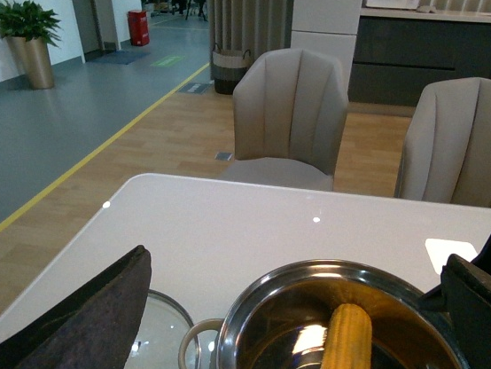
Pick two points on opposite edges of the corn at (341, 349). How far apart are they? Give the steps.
Actual size: about 4.8 cm
Edge pixels: (325, 348), (372, 351)
Apparent size = sqrt((372 - 325)^2 + (351 - 348)^2) = 47 px
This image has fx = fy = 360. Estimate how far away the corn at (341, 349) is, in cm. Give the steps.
Distance = focal length * actual size / apparent size = 360 * 4.8 / 47 = 36.8 cm
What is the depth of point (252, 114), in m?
1.491
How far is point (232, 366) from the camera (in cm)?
30.1
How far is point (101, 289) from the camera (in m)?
0.079
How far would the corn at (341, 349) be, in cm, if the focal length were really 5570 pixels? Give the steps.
Distance = focal length * actual size / apparent size = 5570 * 4.8 / 47 = 568.9 cm
